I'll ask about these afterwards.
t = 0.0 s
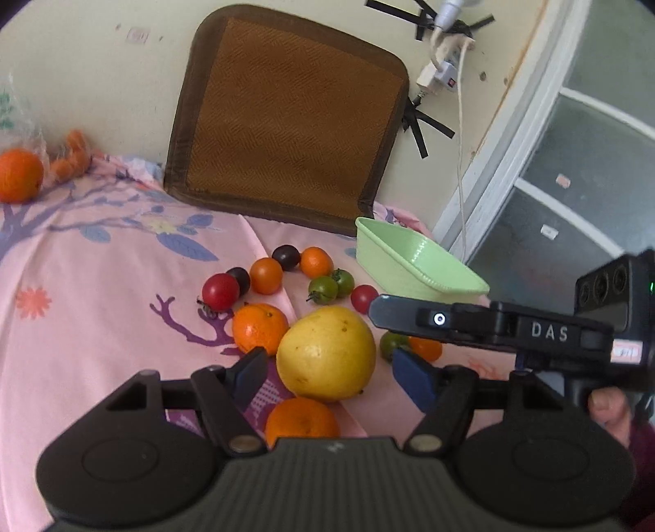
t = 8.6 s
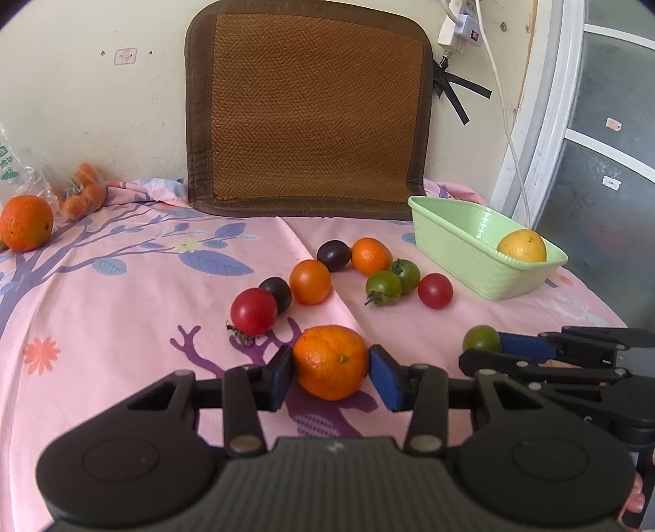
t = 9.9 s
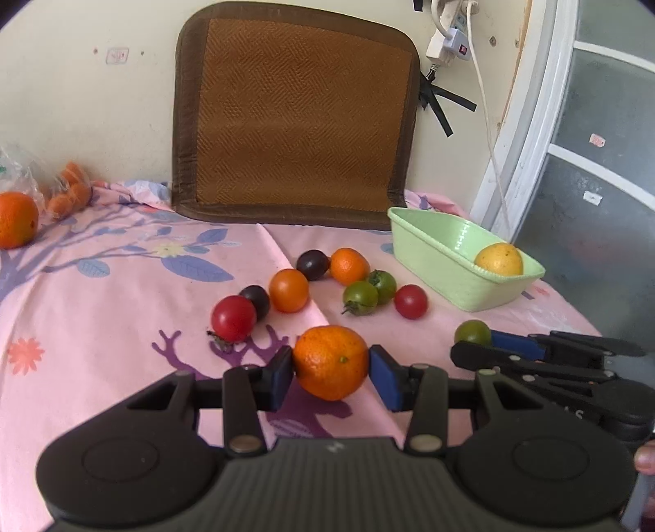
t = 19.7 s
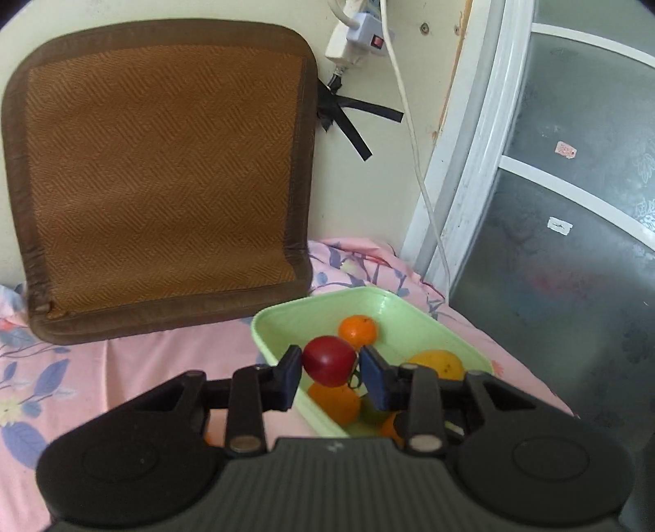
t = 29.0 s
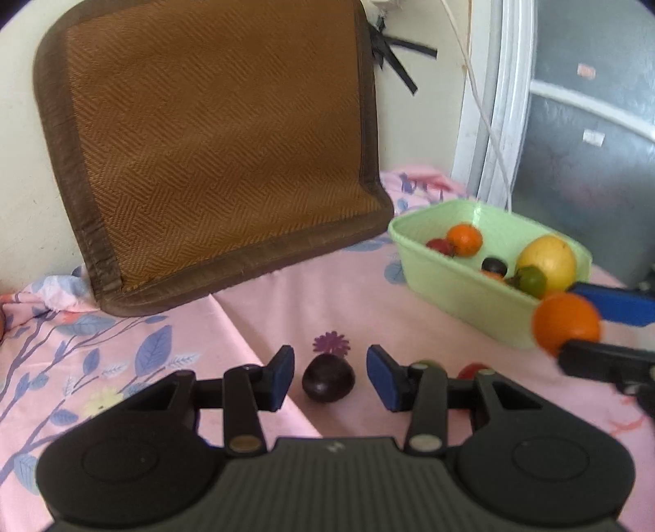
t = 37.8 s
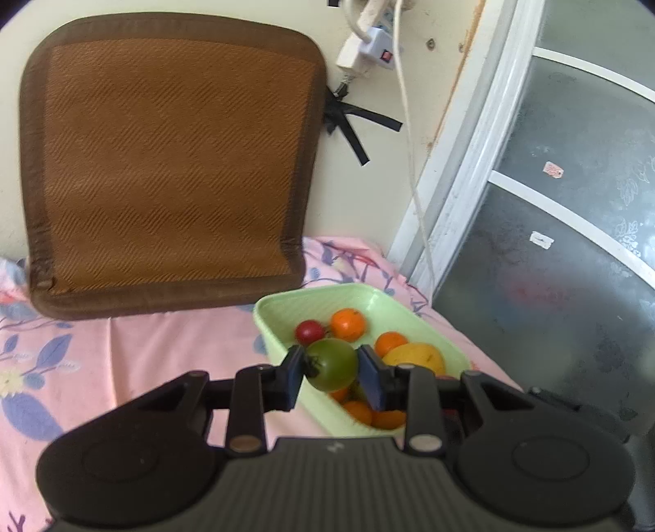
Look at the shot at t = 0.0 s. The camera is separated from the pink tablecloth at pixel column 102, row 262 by 199 millimeters.
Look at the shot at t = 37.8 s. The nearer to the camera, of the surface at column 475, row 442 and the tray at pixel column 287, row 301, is the surface at column 475, row 442.
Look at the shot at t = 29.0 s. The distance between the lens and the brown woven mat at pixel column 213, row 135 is 265 millimeters.
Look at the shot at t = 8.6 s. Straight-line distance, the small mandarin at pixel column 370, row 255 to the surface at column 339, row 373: 141 millimeters.
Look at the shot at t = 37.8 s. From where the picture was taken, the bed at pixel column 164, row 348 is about 245 millimeters away.
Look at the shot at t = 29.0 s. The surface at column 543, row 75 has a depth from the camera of 349 millimeters.
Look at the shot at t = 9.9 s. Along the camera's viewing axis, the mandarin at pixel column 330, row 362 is 133 millimeters out.
